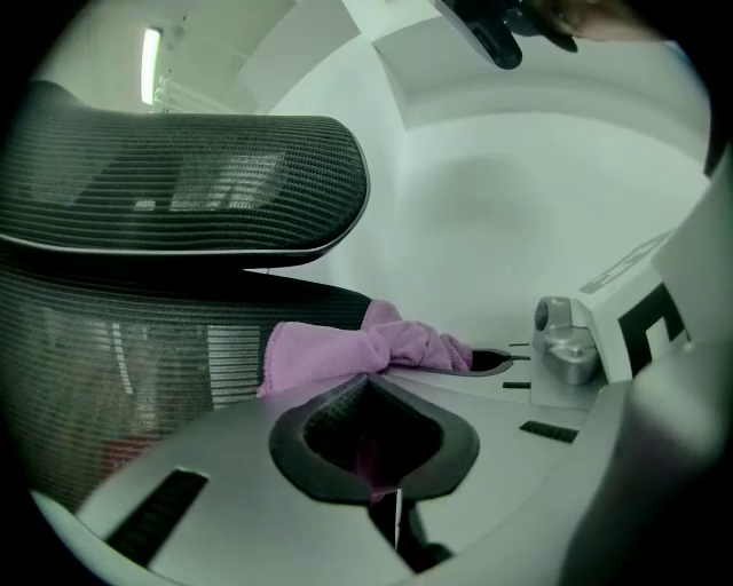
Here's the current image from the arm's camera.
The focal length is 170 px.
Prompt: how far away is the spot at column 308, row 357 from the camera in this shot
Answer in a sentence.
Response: The spot at column 308, row 357 sits 105 millimetres from the camera.

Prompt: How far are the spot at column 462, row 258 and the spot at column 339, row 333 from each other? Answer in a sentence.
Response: The direct distance between the spot at column 462, row 258 and the spot at column 339, row 333 works out to 206 millimetres.

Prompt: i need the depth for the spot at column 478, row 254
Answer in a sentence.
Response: The range from the camera to the spot at column 478, row 254 is 214 millimetres.

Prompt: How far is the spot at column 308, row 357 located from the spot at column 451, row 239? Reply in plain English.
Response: Straight-line distance, the spot at column 308, row 357 to the spot at column 451, row 239: 242 millimetres.

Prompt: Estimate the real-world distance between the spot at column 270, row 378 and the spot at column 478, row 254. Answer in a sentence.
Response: The distance separating the spot at column 270, row 378 and the spot at column 478, row 254 is roughly 271 millimetres.

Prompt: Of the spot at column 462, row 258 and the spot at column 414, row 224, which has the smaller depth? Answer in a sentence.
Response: Of the two, the spot at column 462, row 258 and the spot at column 414, row 224, the one nearest the camera is the spot at column 462, row 258.

